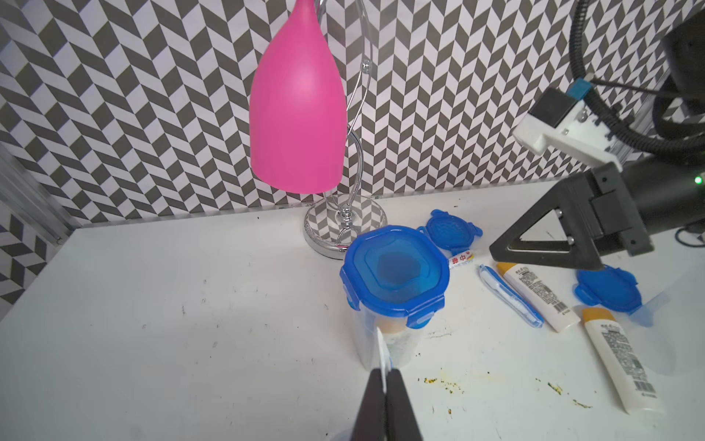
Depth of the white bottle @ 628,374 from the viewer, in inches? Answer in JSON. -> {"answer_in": 11}
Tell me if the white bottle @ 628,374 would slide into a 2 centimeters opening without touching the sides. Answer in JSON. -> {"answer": false}
